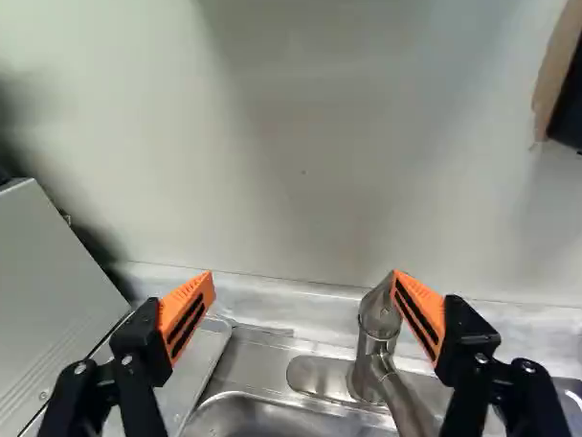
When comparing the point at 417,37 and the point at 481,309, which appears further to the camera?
the point at 481,309

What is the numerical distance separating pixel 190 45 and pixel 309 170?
186 mm

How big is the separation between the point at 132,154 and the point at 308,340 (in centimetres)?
42.1

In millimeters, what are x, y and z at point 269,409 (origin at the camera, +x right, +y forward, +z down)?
(-33, 345, 296)

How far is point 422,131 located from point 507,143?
0.09 metres

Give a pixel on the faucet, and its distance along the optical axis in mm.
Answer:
[379,334], 242 mm

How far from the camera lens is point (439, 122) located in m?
0.23

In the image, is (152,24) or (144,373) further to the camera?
(152,24)

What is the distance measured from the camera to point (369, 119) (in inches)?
9.67

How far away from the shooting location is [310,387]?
346 millimetres

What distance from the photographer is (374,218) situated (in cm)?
30.8

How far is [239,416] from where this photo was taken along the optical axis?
0.36 m

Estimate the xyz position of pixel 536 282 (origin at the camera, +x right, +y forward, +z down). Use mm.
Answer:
(345, 295, 90)

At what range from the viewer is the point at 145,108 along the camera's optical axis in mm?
306

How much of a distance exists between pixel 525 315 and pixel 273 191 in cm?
40.8

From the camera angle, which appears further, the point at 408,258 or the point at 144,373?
the point at 408,258

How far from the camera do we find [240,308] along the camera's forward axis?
452 millimetres

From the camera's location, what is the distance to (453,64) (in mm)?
202
